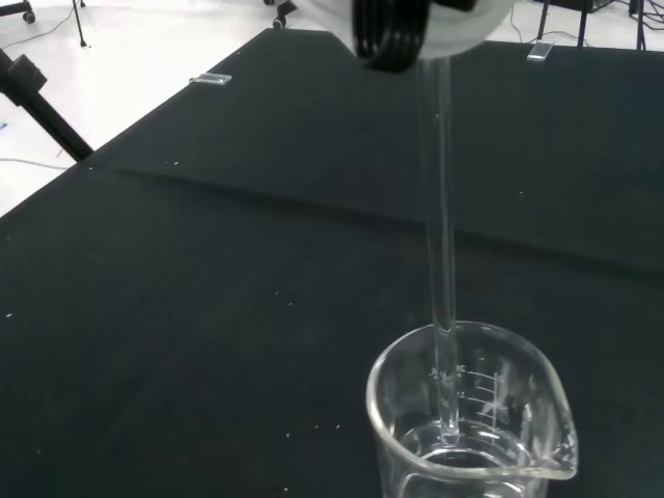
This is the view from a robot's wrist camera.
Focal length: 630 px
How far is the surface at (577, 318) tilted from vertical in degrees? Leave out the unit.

90

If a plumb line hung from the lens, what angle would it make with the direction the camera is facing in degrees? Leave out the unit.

52

